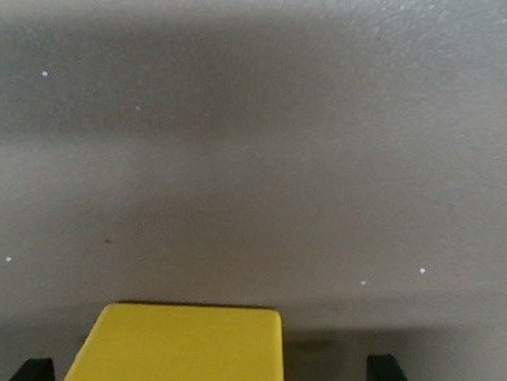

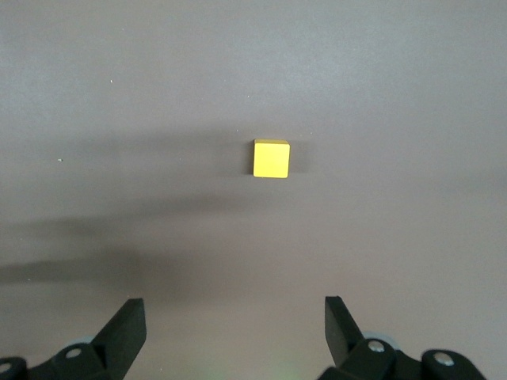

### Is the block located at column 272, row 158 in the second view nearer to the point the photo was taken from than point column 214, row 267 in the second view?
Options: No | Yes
Yes

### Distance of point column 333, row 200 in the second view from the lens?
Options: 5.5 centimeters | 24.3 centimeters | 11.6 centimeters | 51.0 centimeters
51.0 centimeters

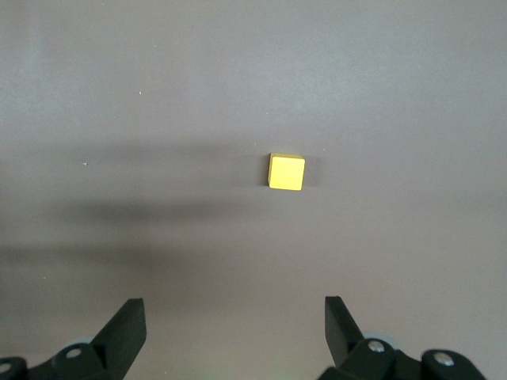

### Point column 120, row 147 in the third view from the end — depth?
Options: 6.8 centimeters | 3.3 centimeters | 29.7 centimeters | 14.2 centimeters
14.2 centimeters

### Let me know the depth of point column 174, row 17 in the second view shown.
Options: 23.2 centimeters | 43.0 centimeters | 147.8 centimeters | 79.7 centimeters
43.0 centimeters

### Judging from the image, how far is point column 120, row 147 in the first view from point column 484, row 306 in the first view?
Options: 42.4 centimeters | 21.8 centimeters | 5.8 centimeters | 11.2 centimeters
11.2 centimeters

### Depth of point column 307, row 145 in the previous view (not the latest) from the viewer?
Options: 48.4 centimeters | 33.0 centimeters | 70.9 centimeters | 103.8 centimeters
48.4 centimeters

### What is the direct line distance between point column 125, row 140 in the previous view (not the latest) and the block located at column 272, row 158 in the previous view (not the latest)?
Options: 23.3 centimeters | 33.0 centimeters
23.3 centimeters

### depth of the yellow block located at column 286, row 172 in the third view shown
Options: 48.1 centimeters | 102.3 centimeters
48.1 centimeters

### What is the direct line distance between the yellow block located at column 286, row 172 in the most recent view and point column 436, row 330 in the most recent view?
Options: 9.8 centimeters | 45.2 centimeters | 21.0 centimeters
45.2 centimeters

